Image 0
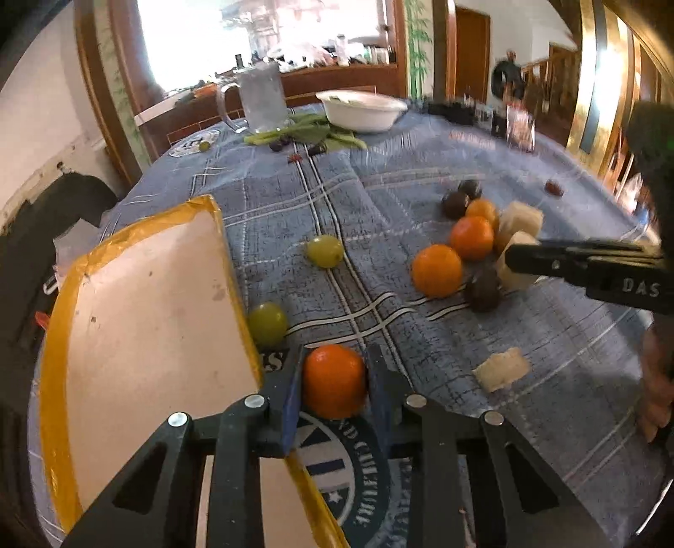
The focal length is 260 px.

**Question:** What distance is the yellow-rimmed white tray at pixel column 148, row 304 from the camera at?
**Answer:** 7.2 inches

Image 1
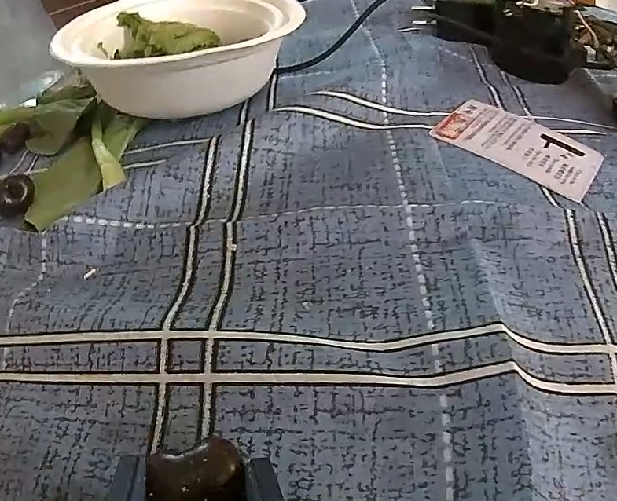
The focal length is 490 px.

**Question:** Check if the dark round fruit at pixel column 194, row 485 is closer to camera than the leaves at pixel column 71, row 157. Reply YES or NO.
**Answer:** YES

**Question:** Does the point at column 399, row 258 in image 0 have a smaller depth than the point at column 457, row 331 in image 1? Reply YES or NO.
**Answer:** NO

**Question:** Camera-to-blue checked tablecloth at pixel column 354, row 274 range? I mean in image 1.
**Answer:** 6.8 inches

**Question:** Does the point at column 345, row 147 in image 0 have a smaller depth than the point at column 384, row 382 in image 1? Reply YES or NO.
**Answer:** NO

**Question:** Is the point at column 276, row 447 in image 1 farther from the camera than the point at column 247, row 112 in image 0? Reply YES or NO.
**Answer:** NO

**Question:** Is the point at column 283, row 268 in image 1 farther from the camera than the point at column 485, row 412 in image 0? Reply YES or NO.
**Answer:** YES

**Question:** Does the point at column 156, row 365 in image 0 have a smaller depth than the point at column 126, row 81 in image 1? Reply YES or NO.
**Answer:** YES

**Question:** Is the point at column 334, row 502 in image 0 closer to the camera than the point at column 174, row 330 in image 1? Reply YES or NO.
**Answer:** YES

